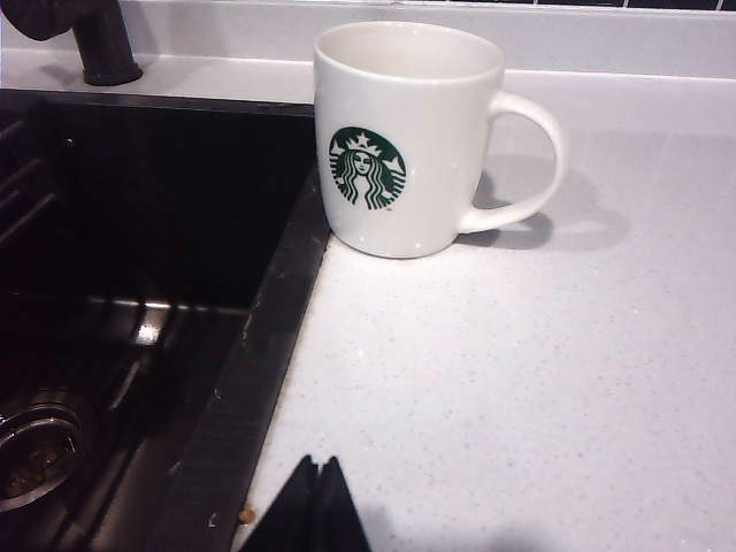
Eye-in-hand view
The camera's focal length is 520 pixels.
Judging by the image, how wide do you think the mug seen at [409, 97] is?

11.1 cm.

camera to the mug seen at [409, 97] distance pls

20.9 cm.

